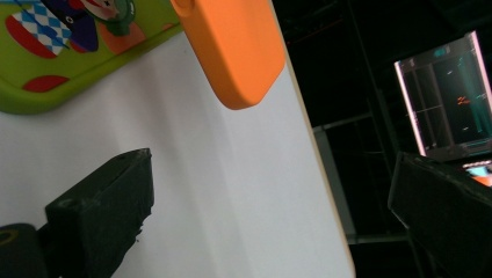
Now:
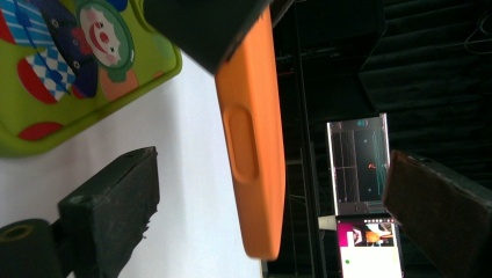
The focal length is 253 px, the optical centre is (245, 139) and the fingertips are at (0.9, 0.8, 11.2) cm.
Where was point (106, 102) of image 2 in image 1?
[112, 55]
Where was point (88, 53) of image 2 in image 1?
[80, 8]
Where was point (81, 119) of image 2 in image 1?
[88, 72]
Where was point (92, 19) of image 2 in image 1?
out of view
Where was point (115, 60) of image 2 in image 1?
[113, 14]
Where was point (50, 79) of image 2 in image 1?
[44, 34]
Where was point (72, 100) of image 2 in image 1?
[73, 54]
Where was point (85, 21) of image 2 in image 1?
out of view
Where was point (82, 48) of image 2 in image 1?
[73, 3]
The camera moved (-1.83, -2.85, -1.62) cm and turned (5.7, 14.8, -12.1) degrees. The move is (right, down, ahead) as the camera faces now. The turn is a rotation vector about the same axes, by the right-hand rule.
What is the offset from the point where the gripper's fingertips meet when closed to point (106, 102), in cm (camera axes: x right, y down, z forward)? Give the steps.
Same point in image 1: (112, 55)
Lens distortion: small
With the camera's turn undone = (112, 55) rotated by (-5.7, -14.8, 12.1) degrees = (44, 33)
Disparity in y = 33 - 102 = -69 px
Pixels from centre = 33 - 139 = -106 px
Depth = (focal length * move down - pixels from centre * move ahead) / disparity = (253 * (-2.85) - (-106) * (-1.62)) / (-69) = (-721.05 - 171.72) / (-69) = -892.77 / (-69) = 12.9 cm
Right of the camera = (x - centre x) * depth / focal length = (106 - 245) * 12.9 / 253 = -7.1 cm
Down from the camera = (y - centre y) * depth / focal length = (102 - 139) * 12.9 / 253 = -1.9 cm
From the fingertips = (right, down, depth) - fingertips = (-7.1, -1.9, 12.9) - (0.9, 0.8, 11.2) = (-8.0, -2.7, 1.7) cm
If I closed now, would that point be between the fingertips? no
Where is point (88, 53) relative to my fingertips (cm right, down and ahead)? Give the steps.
Same point in image 1: (80, 8)
Lens distortion: small
With the camera's turn undone = (80, 8) rotated by (-5.7, -14.8, 12.1) degrees = (18, -29)
Disparity in y = -29 - 53 = -82 px
Pixels from centre = -29 - 139 = -168 px
Depth = (focal length * move down - pixels from centre * move ahead) / disparity = (253 * (-2.85) - (-168) * (-1.62)) / (-82) = (-721.05 - 272.16) / (-82) = -993.21 / (-82) = 12.1 cm
Right of the camera = (x - centre x) * depth / focal length = (88 - 245) * 12.1 / 253 = -7.5 cm
Down from the camera = (y - centre y) * depth / focal length = (53 - 139) * 12.1 / 253 = -4.1 cm
From the fingertips = (right, down, depth) - fingertips = (-7.5, -4.1, 12.1) - (0.9, 0.8, 11.2) = (-8.4, -4.9, 0.9) cm
If I closed now, would that point be between the fingertips? no
